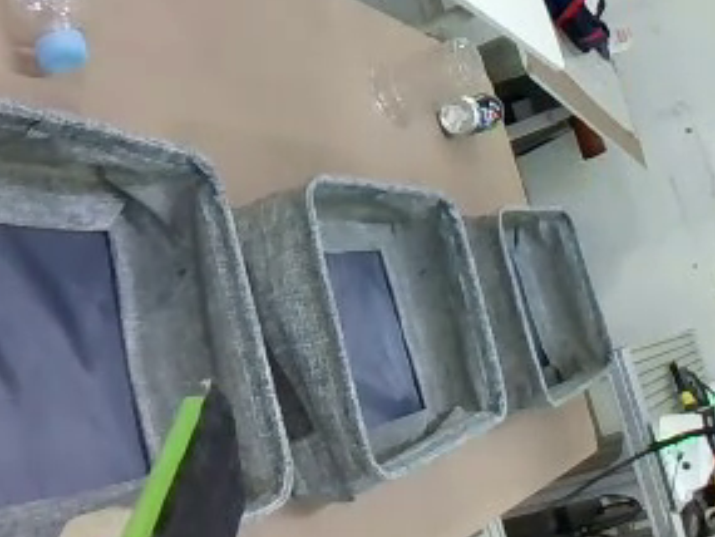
Measured from the camera, point (540, 234) is 1.19 metres away.
The vector from point (598, 284) to point (646, 252) has a length of 0.25 metres.
The distance separating point (332, 337) and point (194, 269) is roughly 0.10 metres.
Going straight from point (615, 262) to point (490, 533) covers 2.78 metres.
